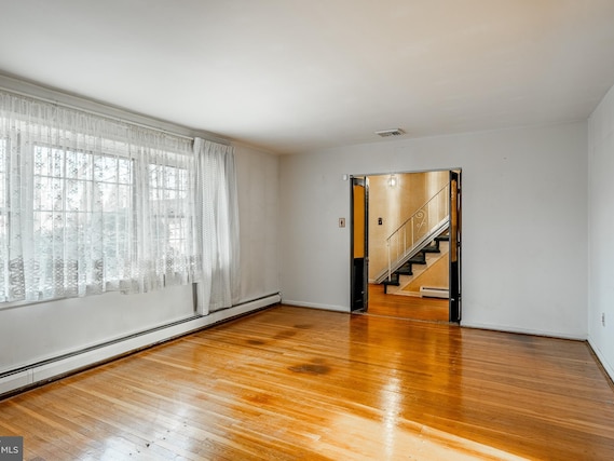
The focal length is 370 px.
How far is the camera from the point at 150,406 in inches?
113

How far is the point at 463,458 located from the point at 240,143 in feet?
16.0

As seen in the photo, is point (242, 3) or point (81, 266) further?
point (81, 266)

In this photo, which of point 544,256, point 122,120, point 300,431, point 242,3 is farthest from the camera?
point 544,256

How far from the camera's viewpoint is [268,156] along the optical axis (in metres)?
6.51

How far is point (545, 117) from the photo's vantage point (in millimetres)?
4458

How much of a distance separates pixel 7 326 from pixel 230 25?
119 inches

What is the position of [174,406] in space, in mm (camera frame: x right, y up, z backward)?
(-1040, -1375, -2877)

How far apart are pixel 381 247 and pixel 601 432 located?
6.45 m

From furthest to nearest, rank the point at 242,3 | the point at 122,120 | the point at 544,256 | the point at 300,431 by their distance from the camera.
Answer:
1. the point at 544,256
2. the point at 122,120
3. the point at 300,431
4. the point at 242,3

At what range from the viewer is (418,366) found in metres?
3.76

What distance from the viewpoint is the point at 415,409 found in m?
2.86

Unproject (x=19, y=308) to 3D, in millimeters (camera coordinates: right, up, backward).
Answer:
(-2496, -675, -3147)

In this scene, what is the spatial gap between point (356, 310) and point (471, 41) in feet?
14.7

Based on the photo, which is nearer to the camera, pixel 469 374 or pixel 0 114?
pixel 0 114

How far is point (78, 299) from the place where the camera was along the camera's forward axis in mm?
3615

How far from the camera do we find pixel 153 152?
4326mm

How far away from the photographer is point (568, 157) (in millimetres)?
4721

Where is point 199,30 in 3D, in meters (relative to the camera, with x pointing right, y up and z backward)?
(-0.69, 1.28, -2.37)

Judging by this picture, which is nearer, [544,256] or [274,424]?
[274,424]

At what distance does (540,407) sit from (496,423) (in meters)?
0.52

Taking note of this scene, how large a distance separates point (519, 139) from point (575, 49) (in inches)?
94.8

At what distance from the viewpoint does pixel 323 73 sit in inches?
121
